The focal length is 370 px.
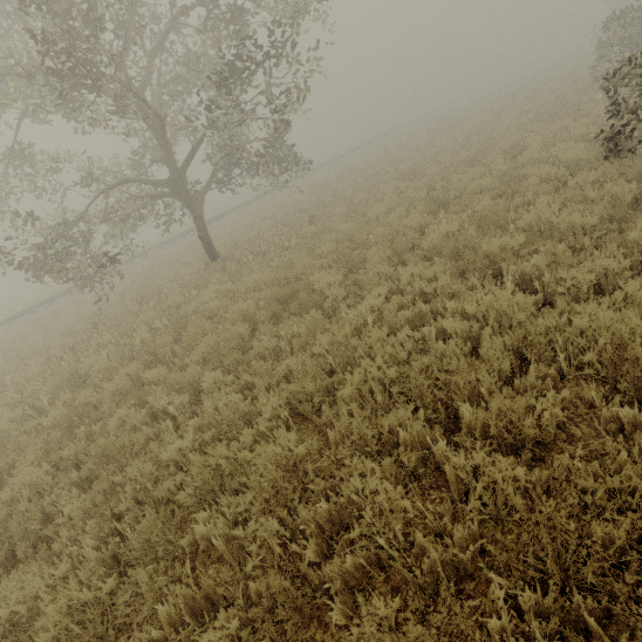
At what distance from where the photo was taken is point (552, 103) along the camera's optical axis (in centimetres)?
1605

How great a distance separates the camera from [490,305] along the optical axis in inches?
178

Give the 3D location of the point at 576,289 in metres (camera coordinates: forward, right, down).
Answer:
(4.64, 3.16, -0.39)

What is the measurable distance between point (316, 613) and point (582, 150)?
442 inches

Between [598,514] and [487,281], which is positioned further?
[487,281]

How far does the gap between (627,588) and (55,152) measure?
18.1m

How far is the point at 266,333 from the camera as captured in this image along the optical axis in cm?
720

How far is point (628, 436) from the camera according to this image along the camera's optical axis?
9.92 ft

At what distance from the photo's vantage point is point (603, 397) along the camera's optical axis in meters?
3.49

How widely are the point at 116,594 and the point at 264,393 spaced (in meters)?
2.60

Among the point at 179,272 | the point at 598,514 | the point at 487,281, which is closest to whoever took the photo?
the point at 598,514

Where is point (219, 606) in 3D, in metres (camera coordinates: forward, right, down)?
(3.10, -0.84, 2.34)

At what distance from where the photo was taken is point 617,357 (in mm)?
3360

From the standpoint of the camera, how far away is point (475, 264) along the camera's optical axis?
6090 millimetres

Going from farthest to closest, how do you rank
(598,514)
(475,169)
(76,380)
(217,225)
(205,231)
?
(217,225) → (205,231) → (475,169) → (76,380) → (598,514)

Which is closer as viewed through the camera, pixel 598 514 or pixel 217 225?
pixel 598 514

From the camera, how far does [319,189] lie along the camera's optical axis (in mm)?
21078

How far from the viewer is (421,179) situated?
42.0 feet

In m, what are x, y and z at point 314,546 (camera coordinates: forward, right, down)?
(3.09, -0.06, 1.84)

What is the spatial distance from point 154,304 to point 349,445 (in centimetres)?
1070

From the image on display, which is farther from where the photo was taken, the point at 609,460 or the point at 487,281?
the point at 487,281

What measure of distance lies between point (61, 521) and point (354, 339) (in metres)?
4.19

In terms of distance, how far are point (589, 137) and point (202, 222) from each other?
12384mm
